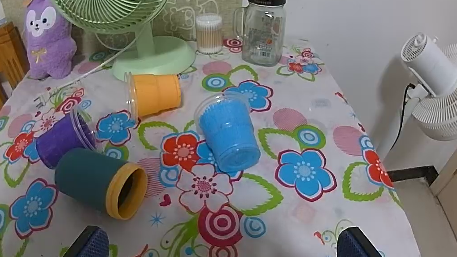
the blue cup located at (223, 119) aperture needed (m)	0.060
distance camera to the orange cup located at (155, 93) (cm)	39.3
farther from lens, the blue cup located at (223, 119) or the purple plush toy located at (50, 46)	purple plush toy
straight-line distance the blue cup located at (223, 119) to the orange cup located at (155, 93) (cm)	12.6
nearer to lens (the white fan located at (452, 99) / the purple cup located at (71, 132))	purple cup
